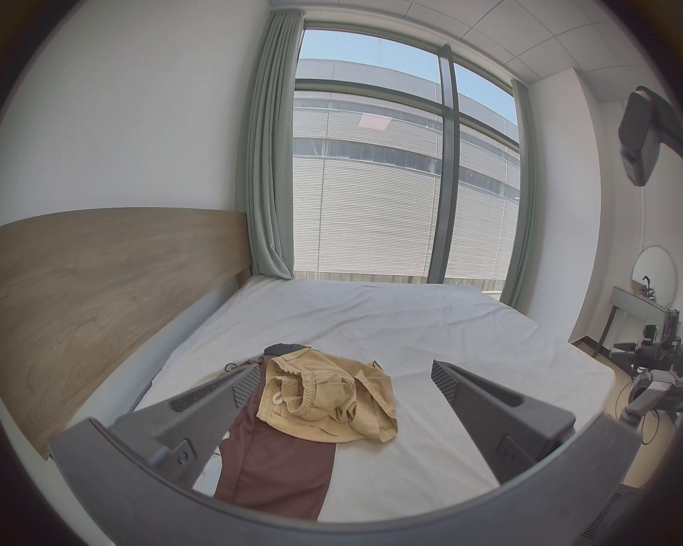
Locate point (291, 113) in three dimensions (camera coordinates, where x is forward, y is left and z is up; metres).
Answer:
(1.041, 0.352, 1.135)

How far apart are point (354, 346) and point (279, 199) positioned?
1.047 meters

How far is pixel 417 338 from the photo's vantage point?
0.734 meters

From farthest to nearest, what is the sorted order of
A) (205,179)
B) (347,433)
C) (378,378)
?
(205,179)
(378,378)
(347,433)

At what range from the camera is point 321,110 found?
1.189 m

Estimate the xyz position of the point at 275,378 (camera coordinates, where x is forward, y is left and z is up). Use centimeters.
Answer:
(38.1, 15.3, -24.5)

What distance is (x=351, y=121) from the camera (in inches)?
49.07

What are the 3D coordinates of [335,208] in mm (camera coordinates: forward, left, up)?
(1406, 43, 505)

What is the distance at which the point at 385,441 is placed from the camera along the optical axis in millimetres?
314

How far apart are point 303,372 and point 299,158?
1.432m

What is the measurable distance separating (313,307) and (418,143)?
1.626 meters

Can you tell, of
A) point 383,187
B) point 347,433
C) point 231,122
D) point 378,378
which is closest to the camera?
point 347,433

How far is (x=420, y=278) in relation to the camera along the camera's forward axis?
5.530ft

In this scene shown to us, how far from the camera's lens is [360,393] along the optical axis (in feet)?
1.377

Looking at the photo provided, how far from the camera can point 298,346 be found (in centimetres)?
58.3

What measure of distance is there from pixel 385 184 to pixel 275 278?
3.781 feet

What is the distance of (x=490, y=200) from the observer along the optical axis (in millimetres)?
1460

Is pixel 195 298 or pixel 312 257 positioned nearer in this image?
pixel 195 298

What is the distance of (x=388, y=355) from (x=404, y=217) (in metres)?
1.241

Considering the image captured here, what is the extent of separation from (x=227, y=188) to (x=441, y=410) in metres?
1.497

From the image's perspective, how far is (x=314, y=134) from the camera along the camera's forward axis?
1.232 meters

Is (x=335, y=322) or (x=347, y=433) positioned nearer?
(x=347, y=433)

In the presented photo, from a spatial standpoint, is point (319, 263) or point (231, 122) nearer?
point (231, 122)
